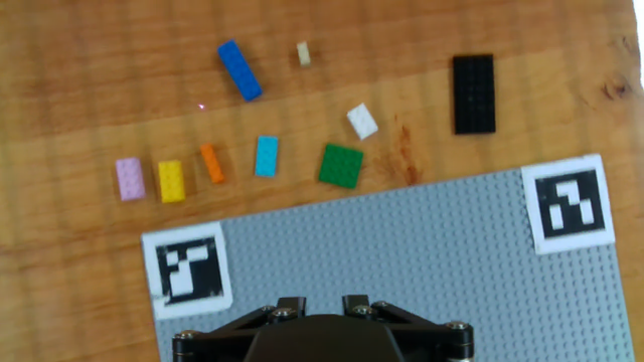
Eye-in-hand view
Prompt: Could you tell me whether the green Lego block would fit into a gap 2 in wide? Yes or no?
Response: Yes

